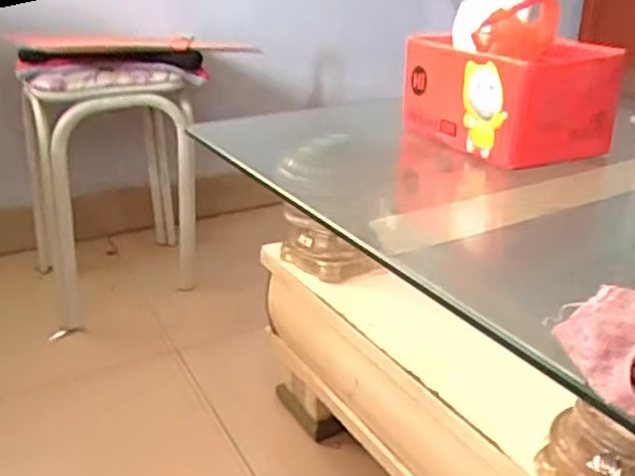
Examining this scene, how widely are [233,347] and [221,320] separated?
0.304 ft

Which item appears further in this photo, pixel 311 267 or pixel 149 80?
pixel 149 80

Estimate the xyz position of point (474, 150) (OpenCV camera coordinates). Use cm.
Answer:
(18.6, -10.3, 78.2)

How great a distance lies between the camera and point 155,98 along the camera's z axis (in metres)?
1.107

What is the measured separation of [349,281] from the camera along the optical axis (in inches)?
33.92

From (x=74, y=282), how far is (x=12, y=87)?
376 mm

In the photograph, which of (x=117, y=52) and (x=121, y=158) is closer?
(x=117, y=52)

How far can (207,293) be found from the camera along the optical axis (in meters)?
1.311

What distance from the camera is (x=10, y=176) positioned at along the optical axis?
1.378m

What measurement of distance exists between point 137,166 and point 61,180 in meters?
0.290

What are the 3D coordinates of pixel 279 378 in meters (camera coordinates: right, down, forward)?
(-0.061, 0.225, 1.069)

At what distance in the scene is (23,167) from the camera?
1364 millimetres

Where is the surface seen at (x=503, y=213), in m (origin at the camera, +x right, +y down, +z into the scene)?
(0.333, -0.045, 1.187)

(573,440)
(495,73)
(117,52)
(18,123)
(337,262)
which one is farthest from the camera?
(18,123)

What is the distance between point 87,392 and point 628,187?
106.0 cm

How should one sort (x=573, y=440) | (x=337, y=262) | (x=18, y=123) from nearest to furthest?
(x=573, y=440), (x=337, y=262), (x=18, y=123)

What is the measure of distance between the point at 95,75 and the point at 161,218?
18.20 inches

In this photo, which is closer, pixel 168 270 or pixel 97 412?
pixel 97 412

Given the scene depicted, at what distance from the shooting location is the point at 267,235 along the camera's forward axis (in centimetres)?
139.5

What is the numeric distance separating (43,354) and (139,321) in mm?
172

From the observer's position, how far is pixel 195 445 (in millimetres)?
984

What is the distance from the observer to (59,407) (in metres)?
1.085

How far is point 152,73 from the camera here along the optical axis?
1.109 m
